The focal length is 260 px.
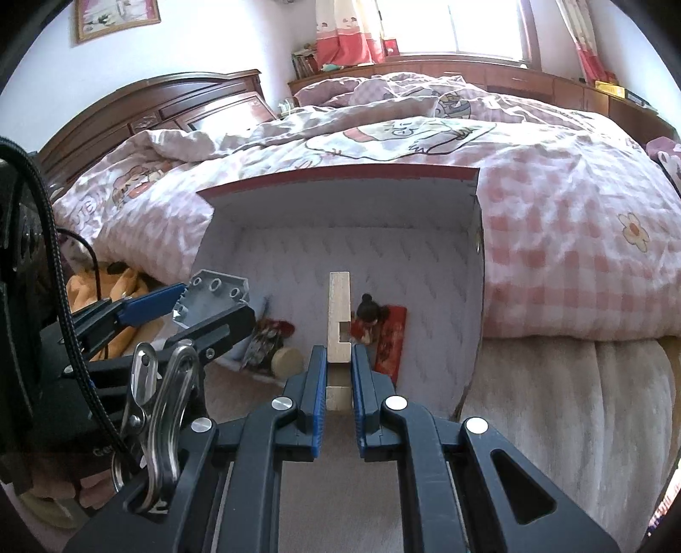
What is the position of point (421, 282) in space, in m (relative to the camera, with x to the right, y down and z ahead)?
(0.071, -0.003, 0.222)

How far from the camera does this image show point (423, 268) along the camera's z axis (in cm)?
22.6

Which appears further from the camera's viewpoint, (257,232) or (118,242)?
(118,242)

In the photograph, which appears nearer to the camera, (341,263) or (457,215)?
(457,215)

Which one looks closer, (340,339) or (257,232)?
(340,339)

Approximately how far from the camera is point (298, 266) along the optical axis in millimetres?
271

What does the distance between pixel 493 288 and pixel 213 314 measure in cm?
21.6

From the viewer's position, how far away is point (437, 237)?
231 millimetres

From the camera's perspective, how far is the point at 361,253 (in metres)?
0.252

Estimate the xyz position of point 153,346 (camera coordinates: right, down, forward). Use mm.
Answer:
(-264, 85, 295)

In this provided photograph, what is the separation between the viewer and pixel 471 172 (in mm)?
147

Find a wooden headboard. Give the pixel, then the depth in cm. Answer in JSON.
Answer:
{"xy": [149, 106], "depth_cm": 80.3}

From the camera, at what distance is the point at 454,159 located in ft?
0.883

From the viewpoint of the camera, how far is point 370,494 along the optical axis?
0.477 feet

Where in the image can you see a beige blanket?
(553,404)

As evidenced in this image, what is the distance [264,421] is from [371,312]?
153mm

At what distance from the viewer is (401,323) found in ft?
0.681

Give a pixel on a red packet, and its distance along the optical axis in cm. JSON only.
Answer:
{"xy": [390, 340], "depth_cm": 20.4}

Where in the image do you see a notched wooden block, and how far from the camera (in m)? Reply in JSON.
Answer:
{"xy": [339, 315], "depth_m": 0.133}

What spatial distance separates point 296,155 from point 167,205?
0.247 meters

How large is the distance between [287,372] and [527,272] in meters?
0.228
